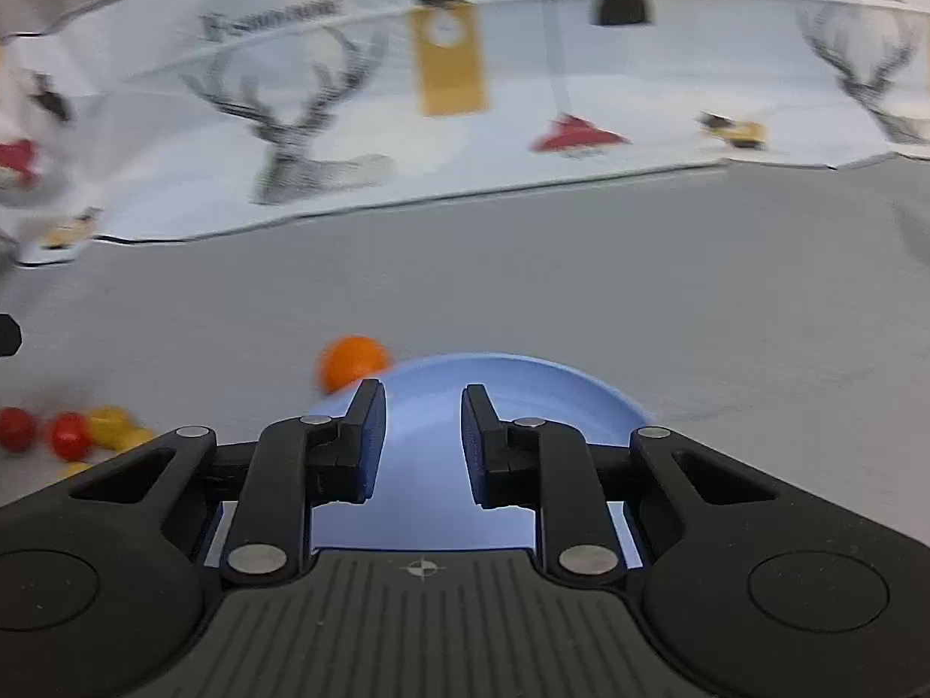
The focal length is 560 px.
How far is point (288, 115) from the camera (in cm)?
52.2
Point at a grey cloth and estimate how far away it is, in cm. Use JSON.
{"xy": [580, 272], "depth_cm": 34.7}
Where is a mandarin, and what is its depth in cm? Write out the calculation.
Position in the image: (352, 359)
Opposite edges: (315, 377), (383, 345)
Span in the image = sqrt((383 - 315)^2 + (377 - 345)^2) = 75 px
Actual span ≈ 4.3 cm
Depth = focal length * actual span / span in the image = 560 * 4.3 / 75 = 32.1 cm
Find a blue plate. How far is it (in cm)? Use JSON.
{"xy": [505, 385], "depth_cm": 27.7}
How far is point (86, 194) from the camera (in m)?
0.524
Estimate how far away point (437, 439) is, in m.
0.270
